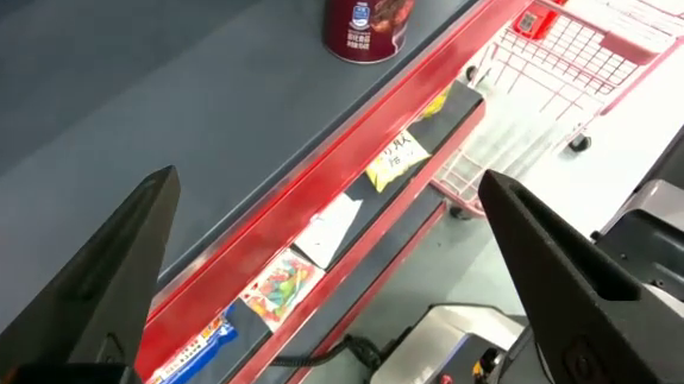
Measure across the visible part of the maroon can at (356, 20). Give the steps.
Actual size ≈ 5.9 cm
Edges: (325, 20), (407, 20)
Size in pixels = 407 - 325 = 82 px
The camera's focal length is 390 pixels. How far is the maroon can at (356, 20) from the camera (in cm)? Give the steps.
Depth = focal length · actual size / size in pixels = 390 · 5.9 / 82 = 28.1 cm
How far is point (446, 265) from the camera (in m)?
1.199
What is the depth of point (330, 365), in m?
1.014
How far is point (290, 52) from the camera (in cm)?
30.0
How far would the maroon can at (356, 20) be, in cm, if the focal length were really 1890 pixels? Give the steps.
Depth = focal length · actual size / size in pixels = 1890 · 5.9 / 82 = 136.0 cm
